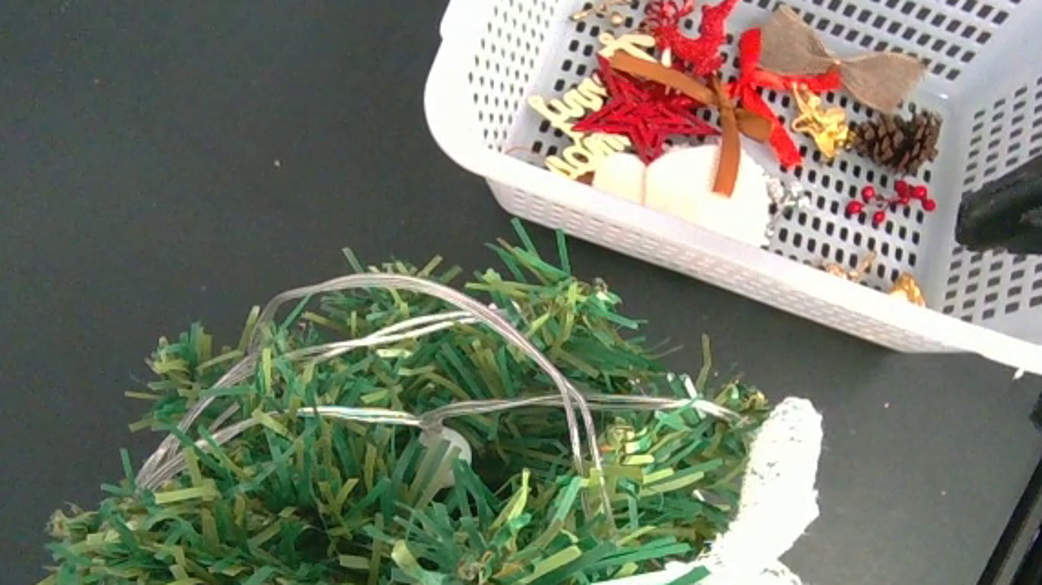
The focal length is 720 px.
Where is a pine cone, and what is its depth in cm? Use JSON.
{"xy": [900, 143], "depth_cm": 44.5}
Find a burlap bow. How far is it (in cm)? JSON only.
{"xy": [880, 79], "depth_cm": 46.9}
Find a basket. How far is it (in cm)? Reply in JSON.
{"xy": [1015, 31], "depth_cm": 43.9}
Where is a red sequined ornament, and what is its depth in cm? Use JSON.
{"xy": [649, 114], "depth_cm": 44.0}
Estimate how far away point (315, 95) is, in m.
0.43
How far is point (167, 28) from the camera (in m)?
0.43
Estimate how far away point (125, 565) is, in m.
0.12
